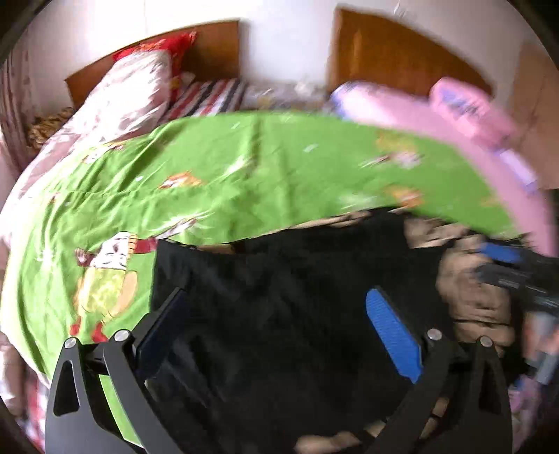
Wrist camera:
**Question:** Any green sheet in view?
**Answer:** yes

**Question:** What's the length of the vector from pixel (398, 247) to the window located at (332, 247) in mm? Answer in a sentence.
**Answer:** I can't find the window in this picture.

**Question:** what is distance of pixel (436, 100) to the camera
(in mm) Tell me briefly.
**Answer:** Around 1019 mm.

**Question:** How far does pixel (147, 220) lie from the point of view of this shot in mm? Answer in a sentence.
**Answer:** Pixel (147, 220) sits about 222 mm away.

